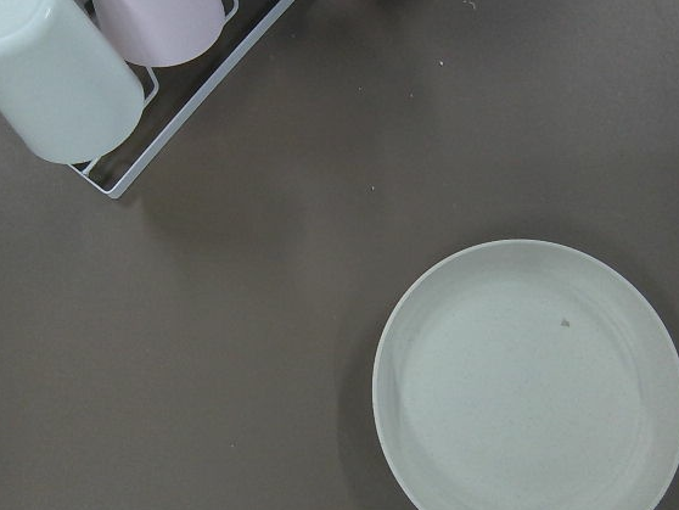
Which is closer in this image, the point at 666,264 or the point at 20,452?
the point at 20,452

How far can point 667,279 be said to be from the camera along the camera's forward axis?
0.400 meters

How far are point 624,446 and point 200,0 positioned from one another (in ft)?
1.255

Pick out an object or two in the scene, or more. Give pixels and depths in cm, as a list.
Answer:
- cup rack [121, 179]: 40.2 cm
- plate [532, 391]: 38.2 cm

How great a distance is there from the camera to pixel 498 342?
389mm

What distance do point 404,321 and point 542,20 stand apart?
257 mm

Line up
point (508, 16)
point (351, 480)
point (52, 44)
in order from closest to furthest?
point (52, 44)
point (351, 480)
point (508, 16)

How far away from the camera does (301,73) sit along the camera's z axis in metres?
0.427

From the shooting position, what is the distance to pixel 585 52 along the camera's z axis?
43.1cm

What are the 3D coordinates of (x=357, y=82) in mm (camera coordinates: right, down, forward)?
(13, -130, 426)

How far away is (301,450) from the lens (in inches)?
14.84

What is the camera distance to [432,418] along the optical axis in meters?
0.379

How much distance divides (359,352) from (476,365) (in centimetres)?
7.9

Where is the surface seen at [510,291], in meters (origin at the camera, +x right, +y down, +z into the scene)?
(0.118, 0.025, 0.395)

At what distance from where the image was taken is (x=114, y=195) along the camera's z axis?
0.404 meters

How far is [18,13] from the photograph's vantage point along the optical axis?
0.258 metres

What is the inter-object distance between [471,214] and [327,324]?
0.129 metres

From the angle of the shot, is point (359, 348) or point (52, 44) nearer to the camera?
point (52, 44)
